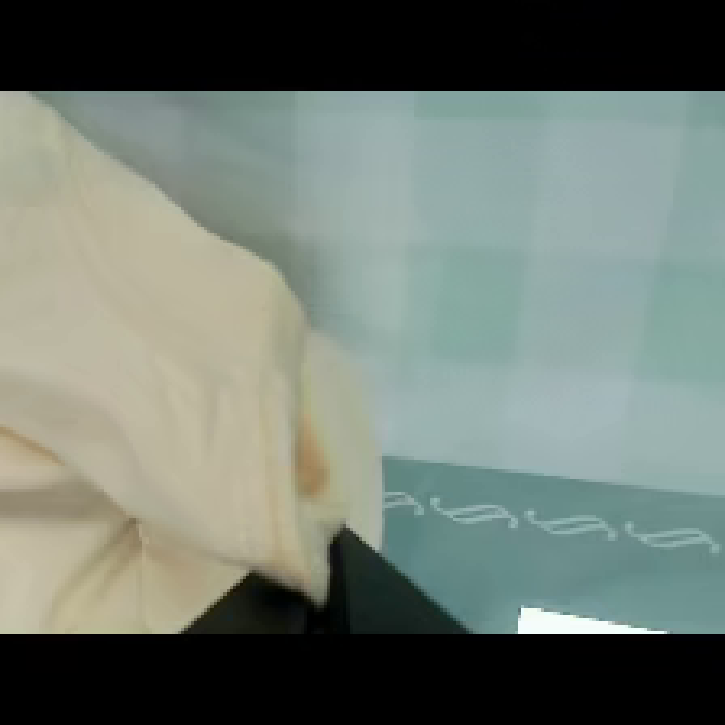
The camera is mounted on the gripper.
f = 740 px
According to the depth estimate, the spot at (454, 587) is 30 cm from the camera.
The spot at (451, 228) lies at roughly 25 cm from the camera.
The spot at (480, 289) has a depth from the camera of 25 cm.
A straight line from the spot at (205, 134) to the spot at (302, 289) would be 6 cm long.
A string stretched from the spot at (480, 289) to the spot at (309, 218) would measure 6 cm.
